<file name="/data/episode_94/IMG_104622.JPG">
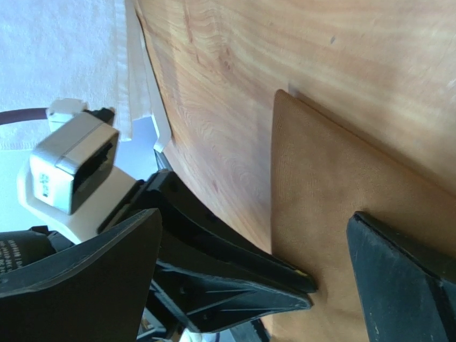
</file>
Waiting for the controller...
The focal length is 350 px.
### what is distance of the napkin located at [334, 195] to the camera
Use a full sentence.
Measured from the camera, the napkin located at [334, 195] is 0.176 m away.

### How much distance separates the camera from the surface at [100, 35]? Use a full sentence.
The distance between the lens and the surface at [100, 35] is 0.474 m.

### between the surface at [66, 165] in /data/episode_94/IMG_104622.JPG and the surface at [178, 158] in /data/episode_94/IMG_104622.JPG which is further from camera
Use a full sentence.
Of the two, the surface at [66, 165] in /data/episode_94/IMG_104622.JPG and the surface at [178, 158] in /data/episode_94/IMG_104622.JPG, the farther is the surface at [178, 158] in /data/episode_94/IMG_104622.JPG.

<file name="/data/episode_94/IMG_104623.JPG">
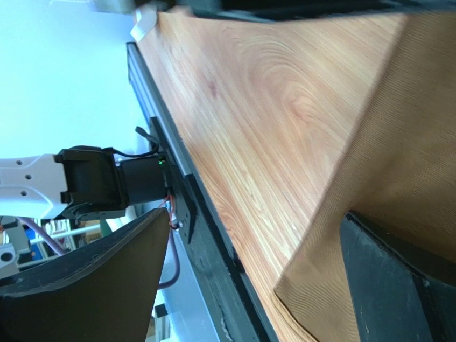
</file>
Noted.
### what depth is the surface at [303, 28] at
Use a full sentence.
The camera sees the surface at [303, 28] at a depth of 0.171 m.

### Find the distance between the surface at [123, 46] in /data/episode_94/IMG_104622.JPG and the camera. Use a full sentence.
The surface at [123, 46] in /data/episode_94/IMG_104622.JPG lies at roughly 0.470 m from the camera.

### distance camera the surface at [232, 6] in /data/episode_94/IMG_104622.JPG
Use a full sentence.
The range from the camera to the surface at [232, 6] in /data/episode_94/IMG_104622.JPG is 0.228 m.

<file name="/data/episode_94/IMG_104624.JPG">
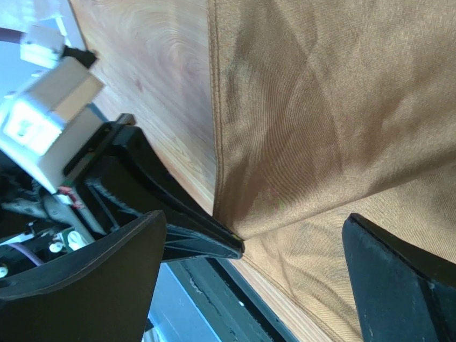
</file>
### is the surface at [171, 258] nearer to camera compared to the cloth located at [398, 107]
no

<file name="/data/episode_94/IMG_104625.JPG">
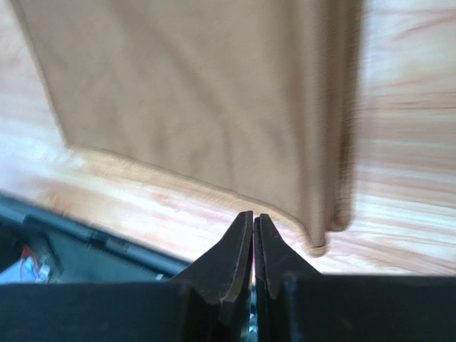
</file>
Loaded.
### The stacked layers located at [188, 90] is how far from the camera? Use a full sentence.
Along the camera's viewing axis, the stacked layers located at [188, 90] is 0.206 m out.

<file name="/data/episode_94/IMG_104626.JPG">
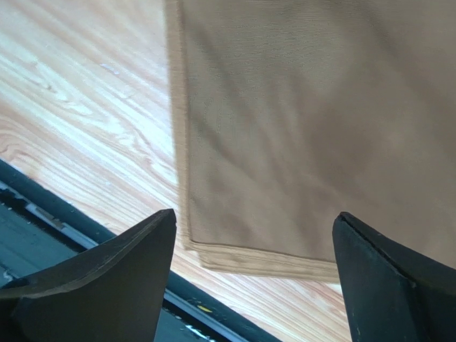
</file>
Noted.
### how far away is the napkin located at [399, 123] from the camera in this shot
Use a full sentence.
The napkin located at [399, 123] lies at roughly 0.197 m from the camera.

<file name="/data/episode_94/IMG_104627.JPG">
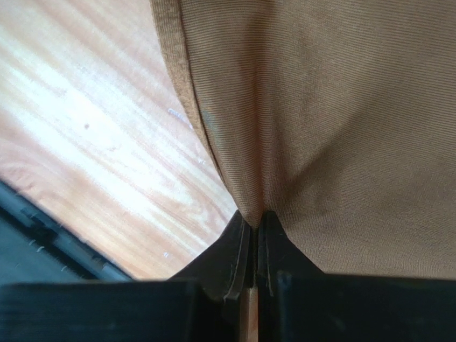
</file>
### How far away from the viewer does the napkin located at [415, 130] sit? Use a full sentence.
The distance between the lens and the napkin located at [415, 130] is 0.107 m.

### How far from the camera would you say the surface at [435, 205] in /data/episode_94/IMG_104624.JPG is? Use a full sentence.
The z-distance from the camera to the surface at [435, 205] in /data/episode_94/IMG_104624.JPG is 0.141 m.

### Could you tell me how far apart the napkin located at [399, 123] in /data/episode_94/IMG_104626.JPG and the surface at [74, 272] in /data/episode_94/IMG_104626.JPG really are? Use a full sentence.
A string stretched from the napkin located at [399, 123] in /data/episode_94/IMG_104626.JPG to the surface at [74, 272] in /data/episode_94/IMG_104626.JPG would measure 0.185 m.

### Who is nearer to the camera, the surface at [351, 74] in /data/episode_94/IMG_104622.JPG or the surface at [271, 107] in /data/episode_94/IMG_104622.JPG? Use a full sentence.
For the surface at [351, 74] in /data/episode_94/IMG_104622.JPG versus the surface at [271, 107] in /data/episode_94/IMG_104622.JPG, closer to the camera is the surface at [351, 74] in /data/episode_94/IMG_104622.JPG.

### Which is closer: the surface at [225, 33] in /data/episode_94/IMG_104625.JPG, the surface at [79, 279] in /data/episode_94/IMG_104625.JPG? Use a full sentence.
Of the surface at [225, 33] in /data/episode_94/IMG_104625.JPG and the surface at [79, 279] in /data/episode_94/IMG_104625.JPG, the one in front from the camera's view is the surface at [225, 33] in /data/episode_94/IMG_104625.JPG.

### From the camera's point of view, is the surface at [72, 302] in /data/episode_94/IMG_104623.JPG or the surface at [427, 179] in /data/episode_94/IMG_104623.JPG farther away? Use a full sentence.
Depth comparison of the surface at [427, 179] in /data/episode_94/IMG_104623.JPG and the surface at [72, 302] in /data/episode_94/IMG_104623.JPG: the farther is the surface at [427, 179] in /data/episode_94/IMG_104623.JPG.

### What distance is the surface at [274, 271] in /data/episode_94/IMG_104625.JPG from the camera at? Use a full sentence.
Relative to the camera, the surface at [274, 271] in /data/episode_94/IMG_104625.JPG sits at a depth of 0.081 m.

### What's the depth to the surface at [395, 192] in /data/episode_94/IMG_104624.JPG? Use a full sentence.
Measured from the camera, the surface at [395, 192] in /data/episode_94/IMG_104624.JPG is 0.155 m away.

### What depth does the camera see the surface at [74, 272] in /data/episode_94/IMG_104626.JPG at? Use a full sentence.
The range from the camera to the surface at [74, 272] in /data/episode_94/IMG_104626.JPG is 0.085 m.

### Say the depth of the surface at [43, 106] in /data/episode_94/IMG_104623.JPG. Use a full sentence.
The surface at [43, 106] in /data/episode_94/IMG_104623.JPG appears at a camera distance of 0.690 m.

